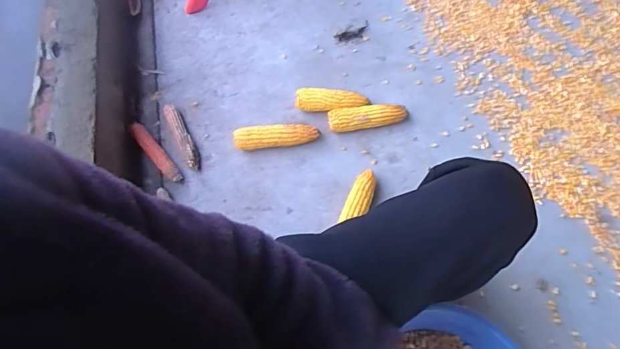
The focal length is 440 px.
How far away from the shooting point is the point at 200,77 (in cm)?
119.5

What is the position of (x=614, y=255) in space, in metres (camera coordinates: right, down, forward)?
(0.663, 0.175, 0.949)

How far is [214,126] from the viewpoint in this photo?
1119mm

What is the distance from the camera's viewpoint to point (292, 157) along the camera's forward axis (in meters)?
1.068

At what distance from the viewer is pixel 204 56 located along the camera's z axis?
1241mm

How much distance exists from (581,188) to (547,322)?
1.086 ft

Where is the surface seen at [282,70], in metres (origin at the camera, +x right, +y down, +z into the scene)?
(-0.074, -0.285, 1.198)

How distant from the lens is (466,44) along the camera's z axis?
1.225 meters

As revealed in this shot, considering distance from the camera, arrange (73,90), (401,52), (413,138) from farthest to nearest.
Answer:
(401,52)
(413,138)
(73,90)

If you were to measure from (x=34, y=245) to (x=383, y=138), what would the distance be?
0.960m

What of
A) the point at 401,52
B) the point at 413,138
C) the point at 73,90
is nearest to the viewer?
the point at 73,90

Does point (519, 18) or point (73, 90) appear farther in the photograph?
point (519, 18)

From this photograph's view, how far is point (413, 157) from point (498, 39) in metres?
0.462

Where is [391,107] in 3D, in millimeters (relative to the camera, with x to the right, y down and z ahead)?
(199, -165, 1072)

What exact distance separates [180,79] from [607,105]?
1129 millimetres

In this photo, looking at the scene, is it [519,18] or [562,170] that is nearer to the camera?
[562,170]

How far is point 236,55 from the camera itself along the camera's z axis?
4.080ft

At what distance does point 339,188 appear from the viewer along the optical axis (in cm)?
101.7

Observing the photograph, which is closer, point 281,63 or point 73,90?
point 73,90

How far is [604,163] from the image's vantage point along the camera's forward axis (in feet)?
3.444

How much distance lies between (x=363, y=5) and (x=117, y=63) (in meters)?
0.722

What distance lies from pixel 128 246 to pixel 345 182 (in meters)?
0.820

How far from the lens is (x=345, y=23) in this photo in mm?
1271
